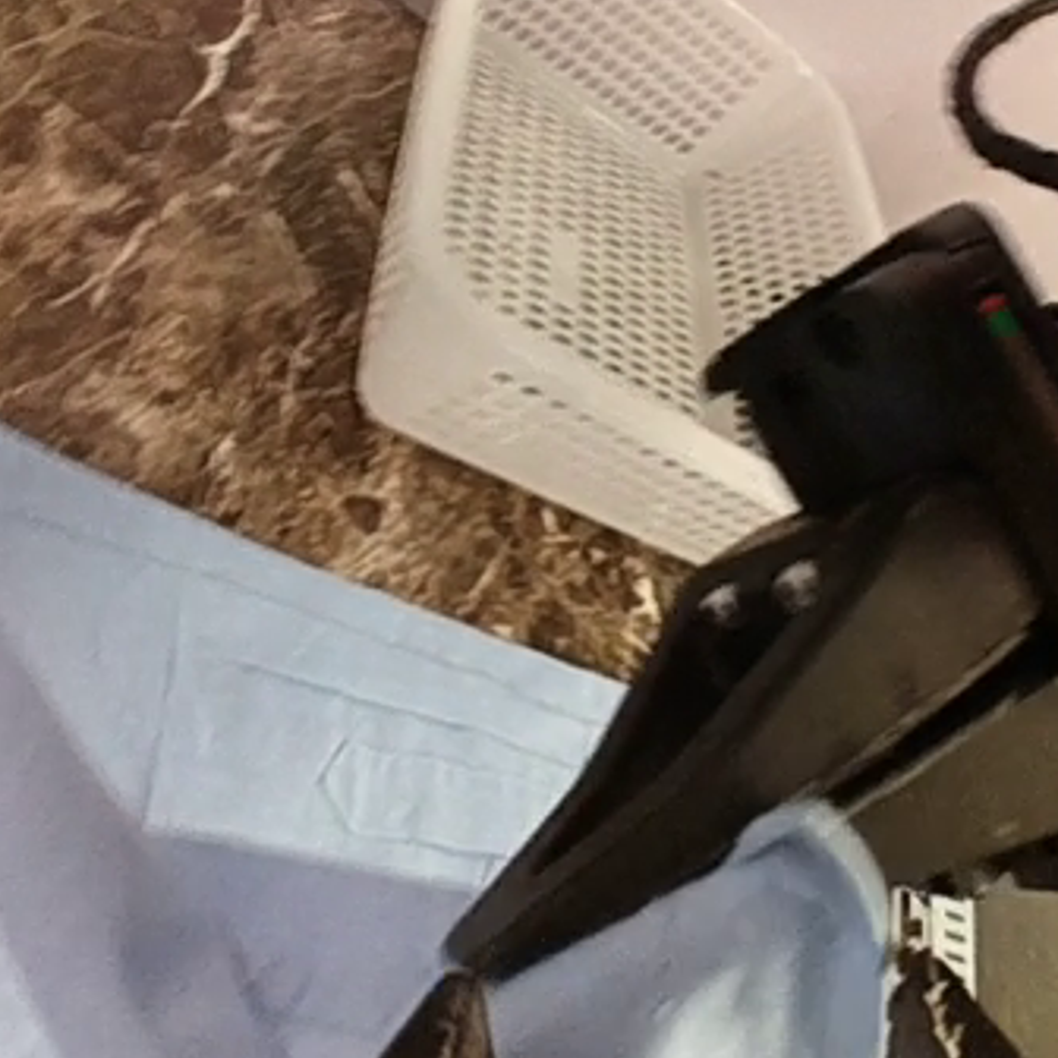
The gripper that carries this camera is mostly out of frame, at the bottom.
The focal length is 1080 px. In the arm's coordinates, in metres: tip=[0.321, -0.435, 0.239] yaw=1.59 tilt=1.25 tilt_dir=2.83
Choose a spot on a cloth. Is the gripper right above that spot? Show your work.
Cloth: pixel (99, 817)
Going straight down, the gripper lands at: (646, 1024)
Offset right in the picture ≈ -0.013 m
Offset up in the picture ≈ 0.066 m
Picture right, in the arm's axes = (cos(yaw), sin(yaw)) = (cos(1.59), sin(1.59)) = (-0.019, 1.000)
Picture up, in the arm's axes = (-sin(yaw), cos(yaw)) = (-1.000, -0.019)
Move = offset right × picture right + offset up × picture up = -0.013 × (-0.019, 1.000) + 0.066 × (-1.000, -0.019) = (-0.066, -0.014) m
Target = tip + move = (0.321, -0.435) + (-0.066, -0.014) = (0.255, -0.449) m
Distance to move = √((-0.066)² + (-0.014)²) = 0.067 m
Lined up (within 0.02 m)? 0.067 ≥ 0.02, so no
